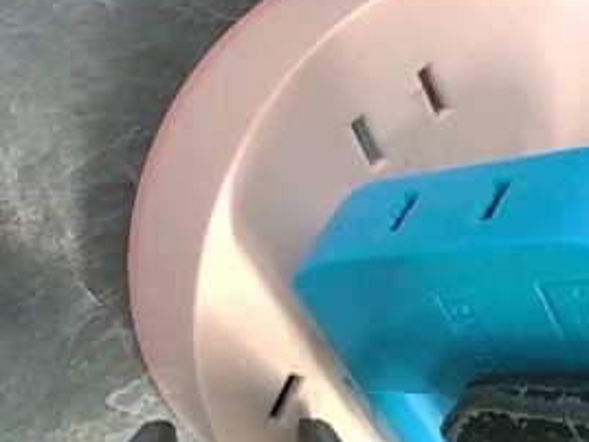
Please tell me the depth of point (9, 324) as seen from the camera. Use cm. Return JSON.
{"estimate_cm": 15.1}
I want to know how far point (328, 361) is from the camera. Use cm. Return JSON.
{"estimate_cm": 14.5}
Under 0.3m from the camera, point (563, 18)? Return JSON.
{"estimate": true}
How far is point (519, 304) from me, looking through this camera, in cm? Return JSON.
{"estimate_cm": 10.8}
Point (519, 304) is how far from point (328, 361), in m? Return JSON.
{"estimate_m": 0.044}
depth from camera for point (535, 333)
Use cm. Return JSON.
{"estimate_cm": 11.0}
